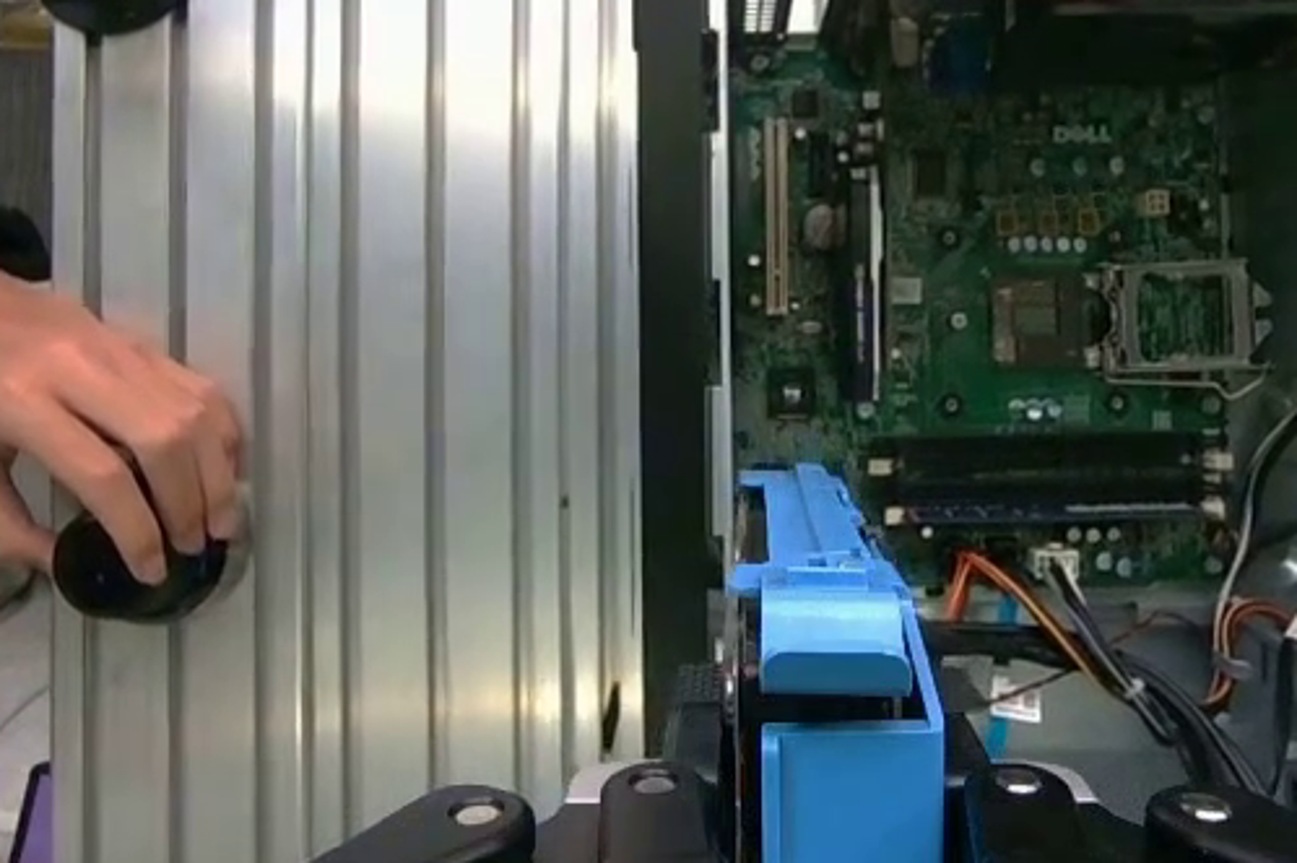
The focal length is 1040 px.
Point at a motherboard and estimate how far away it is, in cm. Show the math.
Pixel: (996, 308)
Edges: (990, 84), (990, 544)
Apparent size = 544 - 84 = 460 px
Physical size ≈ 20.4 cm
Depth = focal length * physical size / apparent size = 1040 * 20.4 / 460 = 46.1 cm
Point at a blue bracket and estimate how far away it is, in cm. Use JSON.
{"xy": [851, 786], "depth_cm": 12.0}
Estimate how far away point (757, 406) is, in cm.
45.8
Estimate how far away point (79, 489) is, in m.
0.396
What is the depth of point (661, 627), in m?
0.301
